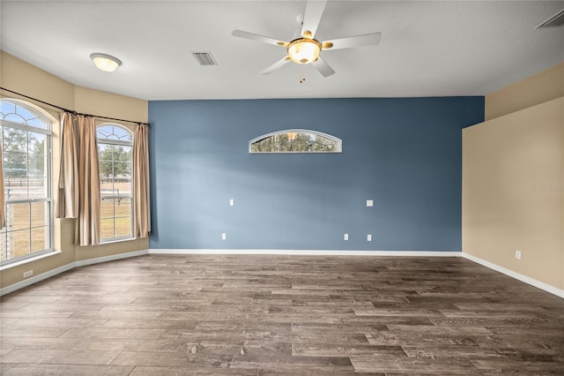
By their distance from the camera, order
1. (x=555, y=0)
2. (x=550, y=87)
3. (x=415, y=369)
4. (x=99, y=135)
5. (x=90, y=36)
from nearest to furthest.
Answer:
(x=415, y=369) → (x=555, y=0) → (x=90, y=36) → (x=550, y=87) → (x=99, y=135)

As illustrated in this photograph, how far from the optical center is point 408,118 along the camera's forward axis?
4.64 m

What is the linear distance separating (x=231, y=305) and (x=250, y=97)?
3640mm

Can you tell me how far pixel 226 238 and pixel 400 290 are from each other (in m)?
3.12

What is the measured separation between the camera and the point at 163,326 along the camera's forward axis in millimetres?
2314

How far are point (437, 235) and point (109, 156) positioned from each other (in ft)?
20.8

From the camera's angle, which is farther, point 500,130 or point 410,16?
point 500,130

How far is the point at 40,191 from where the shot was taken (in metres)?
3.66

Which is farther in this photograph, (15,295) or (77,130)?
(77,130)

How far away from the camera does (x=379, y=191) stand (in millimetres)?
4672

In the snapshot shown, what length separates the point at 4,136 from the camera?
314 centimetres

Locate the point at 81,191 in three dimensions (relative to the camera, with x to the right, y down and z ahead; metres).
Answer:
(-3.31, 0.07, 3.97)

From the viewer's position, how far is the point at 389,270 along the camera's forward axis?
3852mm

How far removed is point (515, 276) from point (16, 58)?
24.5 feet

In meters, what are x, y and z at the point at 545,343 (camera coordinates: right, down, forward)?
(2.25, 1.33, 2.06)

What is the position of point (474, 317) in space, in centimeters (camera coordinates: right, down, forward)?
(198, 133, 247)

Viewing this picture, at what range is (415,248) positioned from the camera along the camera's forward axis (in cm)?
464

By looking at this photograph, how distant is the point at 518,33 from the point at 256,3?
9.25 ft

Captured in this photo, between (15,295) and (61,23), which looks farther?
(15,295)

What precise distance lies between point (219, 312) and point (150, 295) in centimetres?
104

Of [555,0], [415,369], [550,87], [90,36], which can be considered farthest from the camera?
[550,87]

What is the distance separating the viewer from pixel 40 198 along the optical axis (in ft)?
11.9

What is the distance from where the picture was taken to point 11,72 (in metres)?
3.06
